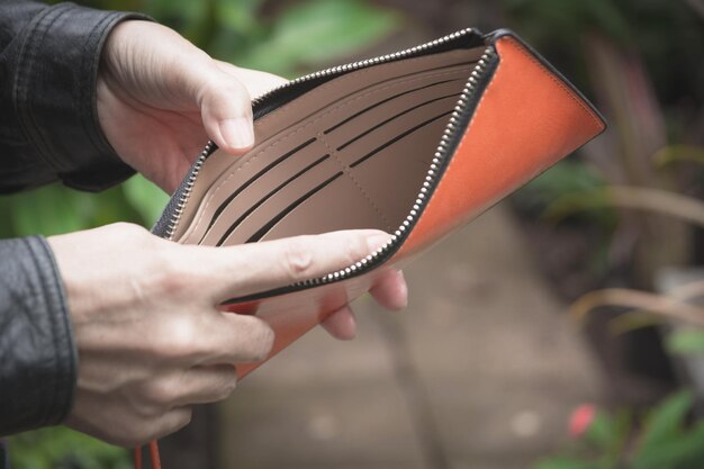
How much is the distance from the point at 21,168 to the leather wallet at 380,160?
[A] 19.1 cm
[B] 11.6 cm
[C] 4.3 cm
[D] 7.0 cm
[A] 19.1 cm
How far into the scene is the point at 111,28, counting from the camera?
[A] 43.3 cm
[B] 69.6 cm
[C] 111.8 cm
[B] 69.6 cm
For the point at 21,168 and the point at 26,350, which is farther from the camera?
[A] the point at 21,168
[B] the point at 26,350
[A] the point at 21,168
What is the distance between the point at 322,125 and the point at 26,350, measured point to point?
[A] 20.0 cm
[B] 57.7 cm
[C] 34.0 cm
[A] 20.0 cm
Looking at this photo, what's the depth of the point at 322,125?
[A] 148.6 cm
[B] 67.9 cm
[B] 67.9 cm
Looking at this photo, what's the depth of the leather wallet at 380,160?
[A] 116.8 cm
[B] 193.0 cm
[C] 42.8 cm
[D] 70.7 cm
[D] 70.7 cm
